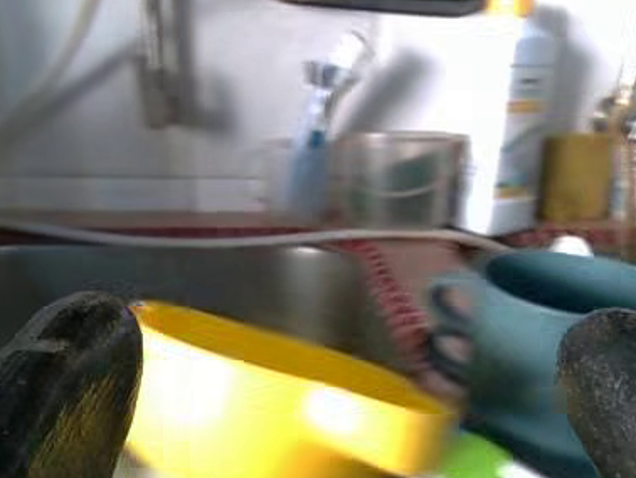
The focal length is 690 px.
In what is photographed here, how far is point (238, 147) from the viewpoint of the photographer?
28.00 inches

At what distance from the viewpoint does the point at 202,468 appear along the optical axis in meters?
0.203

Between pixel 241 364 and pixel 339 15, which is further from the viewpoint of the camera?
pixel 339 15

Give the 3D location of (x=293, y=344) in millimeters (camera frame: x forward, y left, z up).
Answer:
(293, 11, -46)

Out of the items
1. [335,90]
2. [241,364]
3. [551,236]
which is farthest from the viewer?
[551,236]

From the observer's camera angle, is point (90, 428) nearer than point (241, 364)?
Yes

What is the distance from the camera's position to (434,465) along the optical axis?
7.75 inches

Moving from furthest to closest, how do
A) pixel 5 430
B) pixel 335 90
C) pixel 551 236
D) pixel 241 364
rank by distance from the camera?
pixel 551 236
pixel 335 90
pixel 241 364
pixel 5 430

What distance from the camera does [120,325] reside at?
0.092 metres

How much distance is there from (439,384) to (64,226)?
433 millimetres

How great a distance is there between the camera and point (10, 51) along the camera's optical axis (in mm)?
659

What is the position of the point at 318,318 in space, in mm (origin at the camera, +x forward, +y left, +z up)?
(660, 0, -78)

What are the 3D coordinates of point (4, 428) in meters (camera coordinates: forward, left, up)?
(0.063, 0.030, -0.018)

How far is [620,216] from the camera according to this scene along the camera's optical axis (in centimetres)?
72.6

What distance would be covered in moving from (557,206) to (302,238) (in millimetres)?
285

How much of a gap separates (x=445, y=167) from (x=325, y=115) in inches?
4.81

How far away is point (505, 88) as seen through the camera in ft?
2.029

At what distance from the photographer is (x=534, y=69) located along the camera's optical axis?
62.6 cm

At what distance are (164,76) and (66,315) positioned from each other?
0.608m

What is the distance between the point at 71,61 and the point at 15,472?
2.205 ft

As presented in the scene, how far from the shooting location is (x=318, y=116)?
2.094 ft

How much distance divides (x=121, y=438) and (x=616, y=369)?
68 mm
